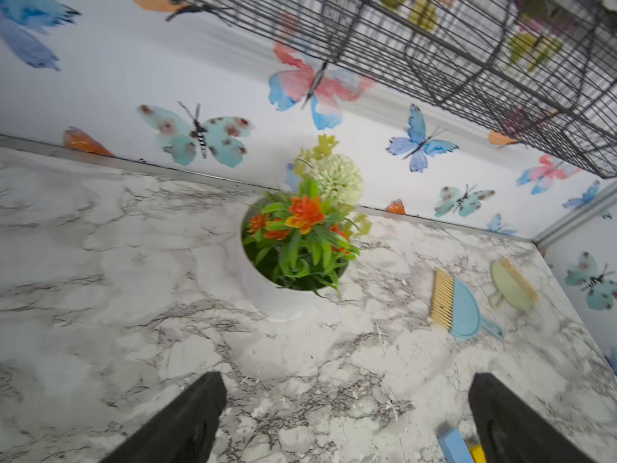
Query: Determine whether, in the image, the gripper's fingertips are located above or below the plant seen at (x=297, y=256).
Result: Below
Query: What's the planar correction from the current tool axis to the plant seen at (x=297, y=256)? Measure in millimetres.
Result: Left: 45 millimetres, then down: 36 millimetres
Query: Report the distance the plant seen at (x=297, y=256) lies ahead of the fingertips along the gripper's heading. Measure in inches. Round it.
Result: Approx. 6 inches
